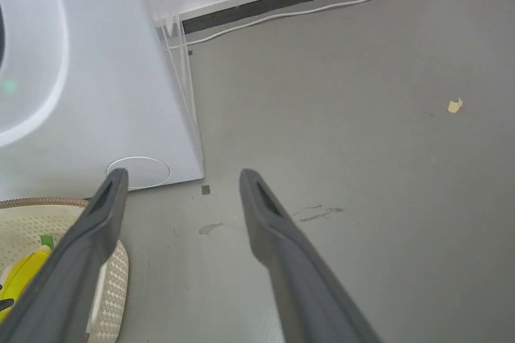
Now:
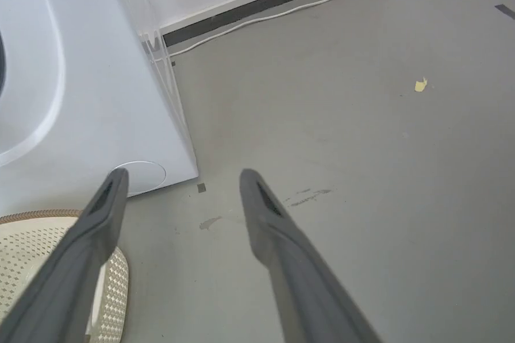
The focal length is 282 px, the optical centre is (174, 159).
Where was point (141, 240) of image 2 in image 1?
[137, 237]
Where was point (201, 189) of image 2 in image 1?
[205, 192]
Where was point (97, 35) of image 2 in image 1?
[107, 18]
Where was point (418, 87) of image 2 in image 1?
[452, 108]
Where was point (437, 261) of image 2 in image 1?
[449, 300]
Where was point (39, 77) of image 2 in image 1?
[41, 58]
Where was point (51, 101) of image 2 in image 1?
[53, 85]
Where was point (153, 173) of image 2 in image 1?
[156, 171]
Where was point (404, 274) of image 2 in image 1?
[412, 310]
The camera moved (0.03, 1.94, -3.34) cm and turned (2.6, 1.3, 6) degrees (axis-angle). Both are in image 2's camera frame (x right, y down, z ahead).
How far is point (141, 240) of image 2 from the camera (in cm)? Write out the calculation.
In image 1: (137, 237)
Lens distortion: small
Corrected for the turn = (137, 237) rotated by (-2.6, -1.3, -6) degrees = (139, 255)
Disparity in y = 255 - 240 = 15 px
Pixels from centre = 255 - 159 = 96 px
Depth = (focal length × move down - pixels from centre × move ahead) / disparity = (282 × 1.94 - 96 × (-3.34)) / 15 = (547.08 - (-320.64)) / 15 = 867.72 / 15 = 57.8 cm
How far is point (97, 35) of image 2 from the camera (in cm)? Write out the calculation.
In image 1: (107, 18)
Lens distortion: small
Corrected for the turn = (107, 18) rotated by (-2.6, -1.3, -6) degrees = (88, 41)
Disparity in x = 88 - 97 = -9 px, too small to triangulate
Depth by eye ≈ 31.1 cm
